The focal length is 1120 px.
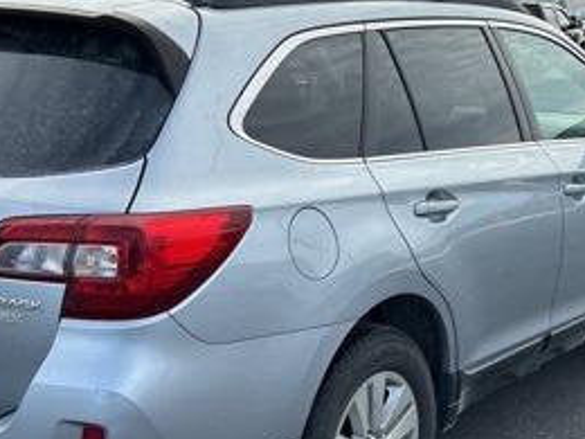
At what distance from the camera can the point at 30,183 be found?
109 inches

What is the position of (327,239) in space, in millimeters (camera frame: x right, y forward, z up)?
(95, 3078, -56)

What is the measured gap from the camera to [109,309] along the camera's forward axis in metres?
2.65

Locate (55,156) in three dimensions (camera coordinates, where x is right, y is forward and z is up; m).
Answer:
(-0.60, 2.82, 0.16)

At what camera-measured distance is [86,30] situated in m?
3.04

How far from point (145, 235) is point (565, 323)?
2.34 m

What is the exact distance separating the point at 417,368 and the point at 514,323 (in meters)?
0.73

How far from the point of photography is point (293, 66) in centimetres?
327

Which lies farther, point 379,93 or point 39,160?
point 379,93

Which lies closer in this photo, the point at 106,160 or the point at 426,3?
the point at 106,160

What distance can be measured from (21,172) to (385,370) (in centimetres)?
124

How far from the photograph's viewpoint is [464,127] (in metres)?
3.91

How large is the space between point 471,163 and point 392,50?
0.46m

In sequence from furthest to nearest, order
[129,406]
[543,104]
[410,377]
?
[543,104]
[410,377]
[129,406]

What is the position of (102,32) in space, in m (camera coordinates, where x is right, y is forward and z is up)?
(-0.51, 3.02, 0.50)

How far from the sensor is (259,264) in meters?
2.86

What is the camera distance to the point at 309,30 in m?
3.39

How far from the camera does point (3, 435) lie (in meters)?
2.68

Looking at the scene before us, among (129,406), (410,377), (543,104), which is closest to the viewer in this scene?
(129,406)

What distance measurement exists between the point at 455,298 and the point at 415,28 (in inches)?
37.2

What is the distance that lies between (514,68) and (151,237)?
2152 mm

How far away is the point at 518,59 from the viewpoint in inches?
175

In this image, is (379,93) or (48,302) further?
(379,93)
